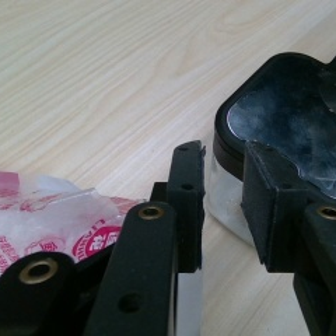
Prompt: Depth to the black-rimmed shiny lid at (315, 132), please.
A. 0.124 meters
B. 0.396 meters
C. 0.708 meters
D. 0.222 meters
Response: A

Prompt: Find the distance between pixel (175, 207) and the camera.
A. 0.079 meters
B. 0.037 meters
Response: A

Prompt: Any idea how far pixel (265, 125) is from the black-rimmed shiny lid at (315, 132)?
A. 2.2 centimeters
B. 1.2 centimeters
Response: A

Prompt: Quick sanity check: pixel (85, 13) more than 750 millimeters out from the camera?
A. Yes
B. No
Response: B

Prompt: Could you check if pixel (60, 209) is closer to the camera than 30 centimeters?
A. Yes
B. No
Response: A

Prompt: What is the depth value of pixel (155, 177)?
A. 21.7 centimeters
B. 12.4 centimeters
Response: A

